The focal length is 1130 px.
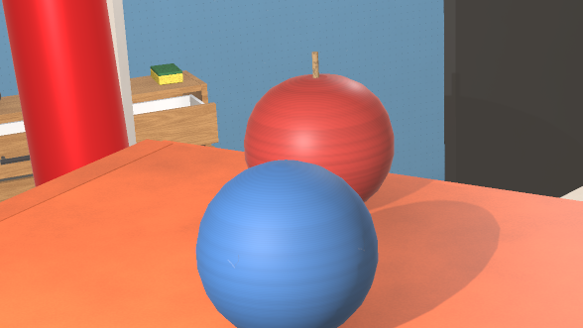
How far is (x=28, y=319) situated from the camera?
0.381 metres

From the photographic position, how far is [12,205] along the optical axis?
0.490 m

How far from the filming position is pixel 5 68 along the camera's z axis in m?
2.871

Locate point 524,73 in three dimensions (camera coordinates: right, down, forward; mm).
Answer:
(140, -54, 689)

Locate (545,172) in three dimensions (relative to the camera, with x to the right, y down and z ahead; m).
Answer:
(0.162, 0.006, 0.729)

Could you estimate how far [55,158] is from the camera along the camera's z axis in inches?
24.17

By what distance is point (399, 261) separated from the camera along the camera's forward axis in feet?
1.359

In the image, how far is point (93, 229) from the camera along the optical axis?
45.9 centimetres

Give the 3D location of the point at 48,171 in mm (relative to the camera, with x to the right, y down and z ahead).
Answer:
(-133, 4, 618)

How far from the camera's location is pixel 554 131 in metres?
0.727

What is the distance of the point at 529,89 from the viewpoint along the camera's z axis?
69.7 centimetres

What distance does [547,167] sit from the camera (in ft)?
2.393
